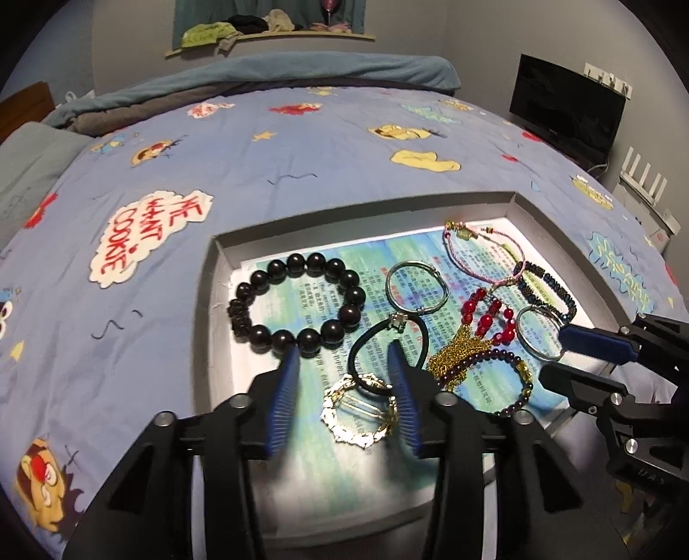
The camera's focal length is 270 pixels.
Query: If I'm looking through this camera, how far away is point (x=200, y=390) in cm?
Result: 10.7
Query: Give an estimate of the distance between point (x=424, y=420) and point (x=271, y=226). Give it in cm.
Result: 16.1
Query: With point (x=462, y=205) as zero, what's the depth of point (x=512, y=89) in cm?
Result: 87.9
